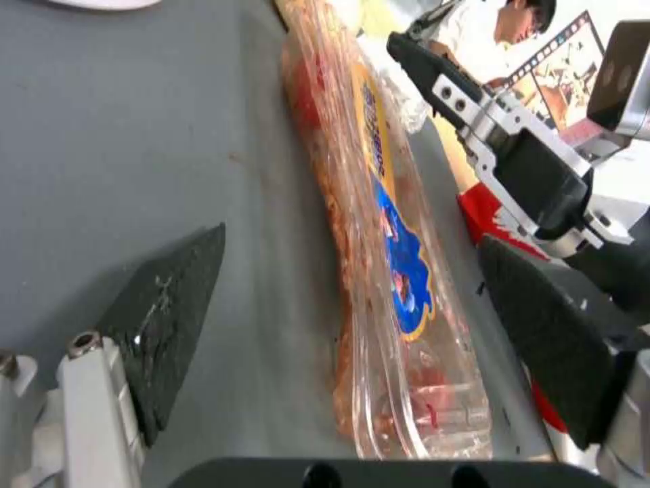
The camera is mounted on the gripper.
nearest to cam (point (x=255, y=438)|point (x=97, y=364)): point (x=97, y=364)
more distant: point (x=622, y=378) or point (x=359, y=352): point (x=359, y=352)
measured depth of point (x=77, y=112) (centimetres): 10.5
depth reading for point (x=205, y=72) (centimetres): 15.7
